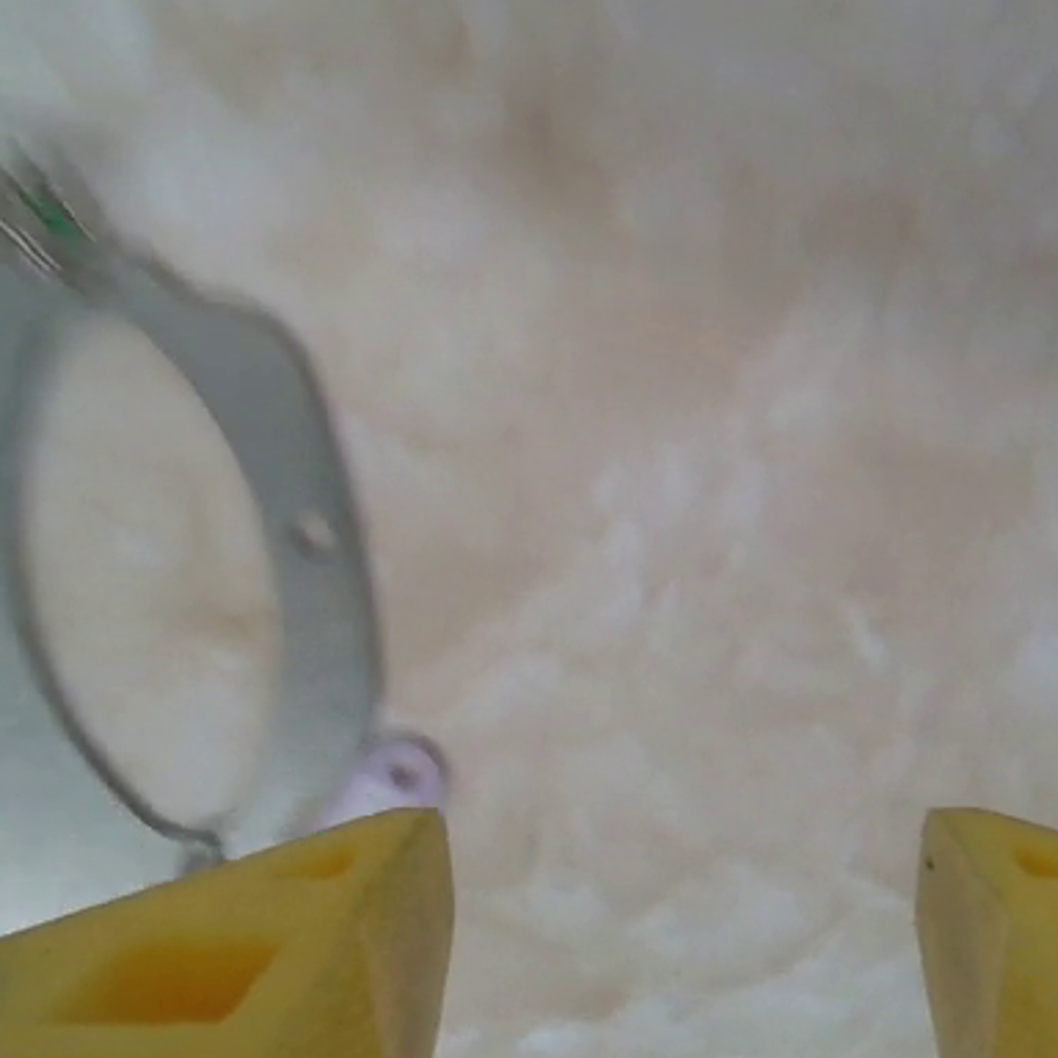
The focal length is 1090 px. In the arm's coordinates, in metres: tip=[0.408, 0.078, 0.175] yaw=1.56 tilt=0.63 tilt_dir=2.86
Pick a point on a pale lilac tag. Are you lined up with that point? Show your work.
Pale lilac tag: pixel (392, 775)
Going straight down, the gripper lands at: (550, 711)
Error right in the image ≈ -0.035 m
Error up in the image ≈ -0.013 m
Image right, in the arm's axes = (cos(yaw), sin(yaw)) = (cos(1.56), sin(1.56)) = (0.011, 1.000)
Image up, in the arm's axes = (-sin(yaw), cos(yaw)) = (-1.000, 0.011)
Move = error right * image right + error up * image up = -0.035 * (0.011, 1.000) + (-0.013) * (-1.000, 0.011) = (0.013, -0.035) m
Goal = tip + move = (0.408, 0.078) + (0.013, -0.035) = (0.421, 0.043) m
Length of the move = sqrt(0.013^2 + (-0.035)^2) = 0.037 m
Lined up (within 0.02 m)? 0.037 >= 0.02, so no
